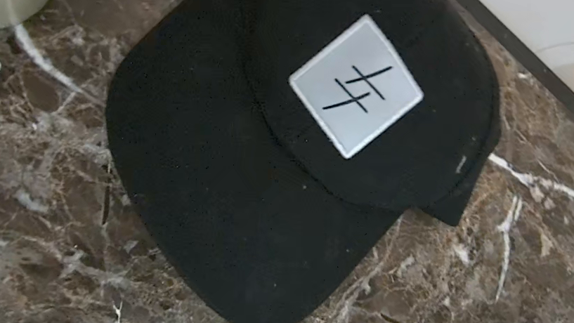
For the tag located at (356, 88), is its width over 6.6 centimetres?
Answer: no
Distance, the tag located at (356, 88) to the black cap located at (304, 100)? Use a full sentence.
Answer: The segment joining the tag located at (356, 88) and the black cap located at (304, 100) has a length of 2.6 centimetres.
